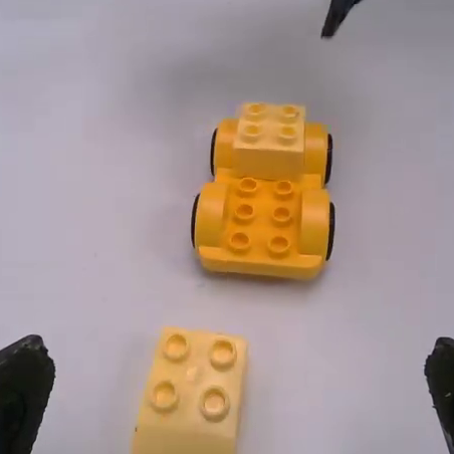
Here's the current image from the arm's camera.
Is the arm lined up on the yellow block seen at (190,408), give or take 0.8 inches? Answer yes or no. -> No.
Still short of the yellow block seen at (190,408) after the jaws advance 1 inch straight ahead? Answer yes or no. -> No.
